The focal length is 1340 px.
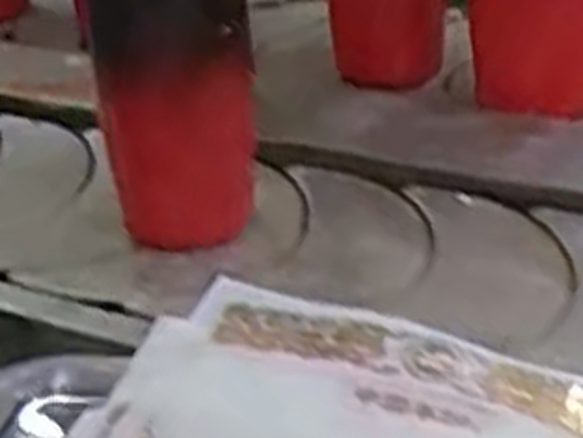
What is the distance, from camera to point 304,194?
2.480 ft

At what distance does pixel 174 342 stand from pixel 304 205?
0.204 meters

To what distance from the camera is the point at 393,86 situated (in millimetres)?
894

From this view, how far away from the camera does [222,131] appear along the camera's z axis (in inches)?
27.83

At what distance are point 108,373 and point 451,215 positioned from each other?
0.246 meters

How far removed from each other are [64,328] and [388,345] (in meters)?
0.171

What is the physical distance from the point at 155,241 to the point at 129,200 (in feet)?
0.102

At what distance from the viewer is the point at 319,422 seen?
1.687 feet

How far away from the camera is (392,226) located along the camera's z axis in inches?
28.49

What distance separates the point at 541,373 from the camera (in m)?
0.540

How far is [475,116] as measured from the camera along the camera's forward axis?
82.6cm

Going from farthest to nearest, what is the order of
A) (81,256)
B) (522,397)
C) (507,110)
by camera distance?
(507,110)
(81,256)
(522,397)

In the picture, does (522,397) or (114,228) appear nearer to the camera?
(522,397)

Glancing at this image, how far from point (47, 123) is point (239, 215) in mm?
177

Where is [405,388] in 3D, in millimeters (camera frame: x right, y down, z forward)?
(44, 67, 527)

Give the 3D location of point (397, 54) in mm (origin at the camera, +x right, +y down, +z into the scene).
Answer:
(70, -108, 890)

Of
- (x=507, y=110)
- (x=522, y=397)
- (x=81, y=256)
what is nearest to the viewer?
(x=522, y=397)

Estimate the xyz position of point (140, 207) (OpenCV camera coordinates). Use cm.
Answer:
(-7.9, -0.6, 69.8)

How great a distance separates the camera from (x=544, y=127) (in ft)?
2.668

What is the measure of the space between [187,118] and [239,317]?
0.510 ft

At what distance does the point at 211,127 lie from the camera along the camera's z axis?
701mm
